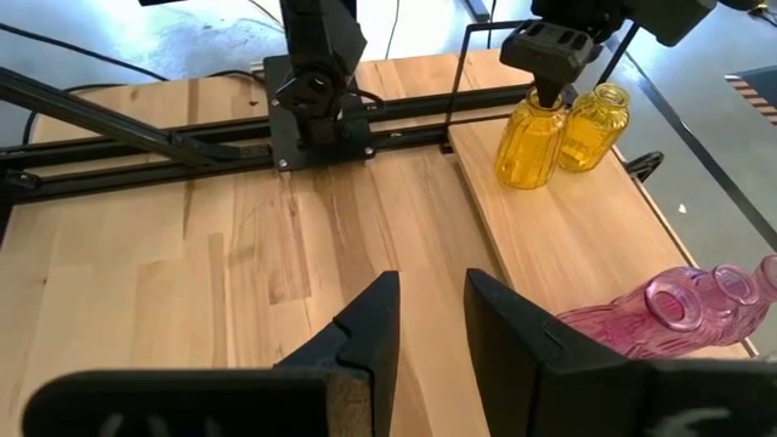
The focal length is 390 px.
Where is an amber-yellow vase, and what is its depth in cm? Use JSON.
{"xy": [529, 143], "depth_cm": 40.2}
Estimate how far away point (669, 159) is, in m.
1.697
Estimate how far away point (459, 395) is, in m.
0.376
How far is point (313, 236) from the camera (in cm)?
45.4
